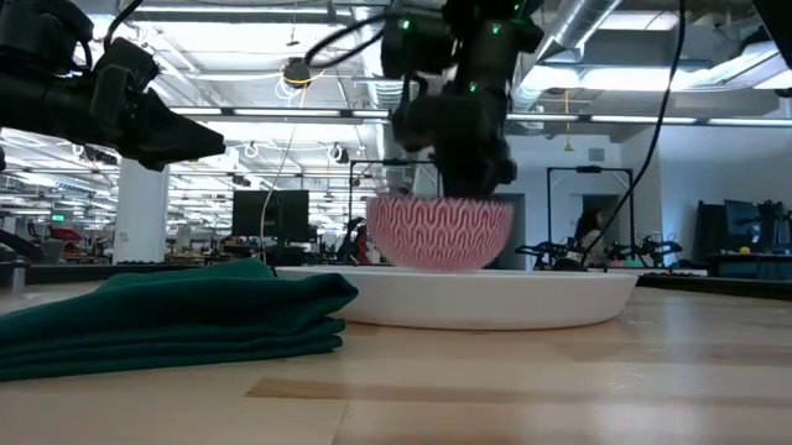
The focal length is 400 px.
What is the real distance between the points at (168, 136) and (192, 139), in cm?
2.1
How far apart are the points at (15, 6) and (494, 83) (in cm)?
45.3
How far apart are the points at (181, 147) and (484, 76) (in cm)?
30.9
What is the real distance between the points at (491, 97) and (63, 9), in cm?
42.5
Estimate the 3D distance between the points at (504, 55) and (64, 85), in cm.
42.0
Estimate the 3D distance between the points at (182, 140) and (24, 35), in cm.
16.2
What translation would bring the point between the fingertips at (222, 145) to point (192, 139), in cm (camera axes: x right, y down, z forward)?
-1.5, 0.0, -3.6
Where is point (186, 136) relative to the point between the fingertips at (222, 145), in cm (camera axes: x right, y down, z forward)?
-2.0, -0.1, -3.9
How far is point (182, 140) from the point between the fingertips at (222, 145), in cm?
4.7
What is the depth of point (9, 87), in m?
0.371
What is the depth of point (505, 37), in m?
0.373
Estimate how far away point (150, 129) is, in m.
0.401
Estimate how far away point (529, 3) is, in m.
0.398
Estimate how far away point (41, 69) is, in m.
0.407
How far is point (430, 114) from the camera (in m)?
0.311
